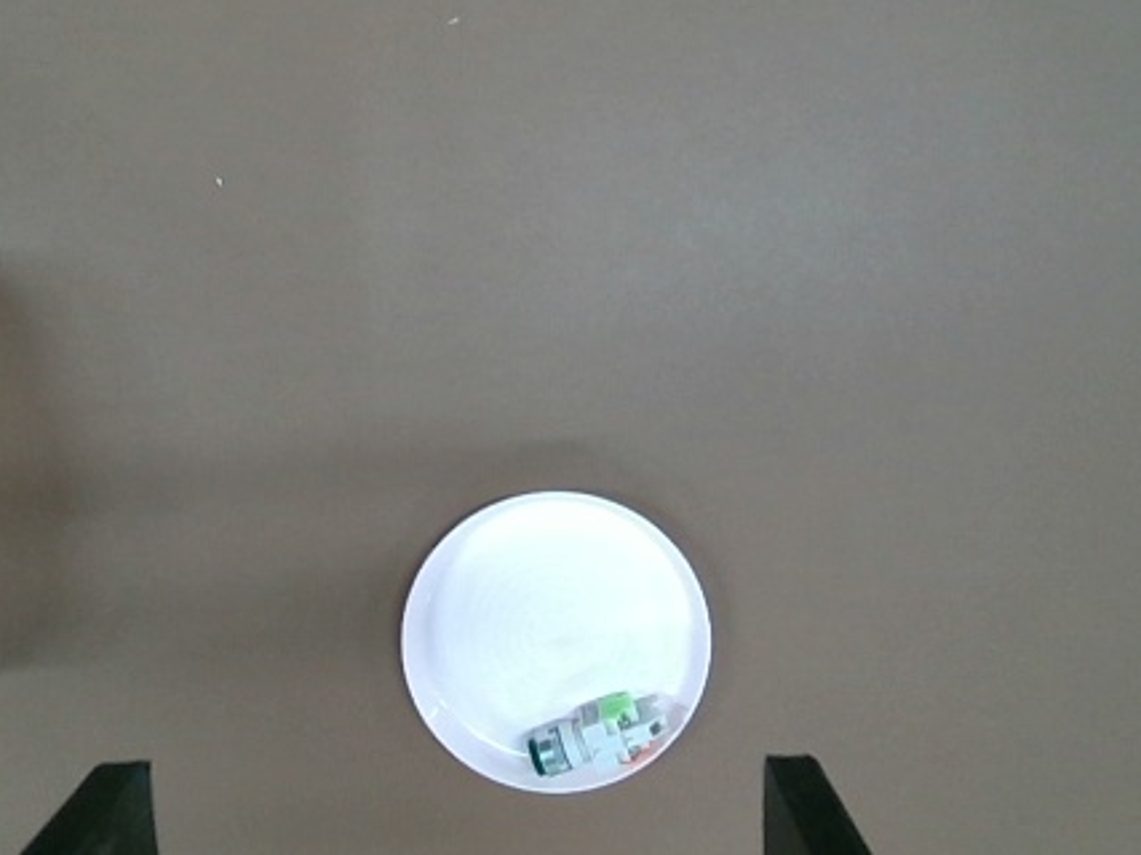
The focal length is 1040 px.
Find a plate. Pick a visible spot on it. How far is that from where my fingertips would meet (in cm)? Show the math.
Where the fingertips would meet: pixel (459, 778), depth ~ 16.4 cm
Plate: pixel (554, 605), depth ~ 62.4 cm
Forward = object depth - fingertip depth = 62.4 - 16.4 = 46.0 cm
Right of the fingertips ~ 2.7 cm
Down from the fingertips ~ 6.2 cm
Straight-line distance = sqrt(forward**2 + right**2 + down**2) = sqrt(46.0**2 + 2.7**2 + 6.2**2) = 46.5 cm
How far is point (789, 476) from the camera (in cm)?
62.2
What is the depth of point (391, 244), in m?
0.613
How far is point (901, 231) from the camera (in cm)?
60.8
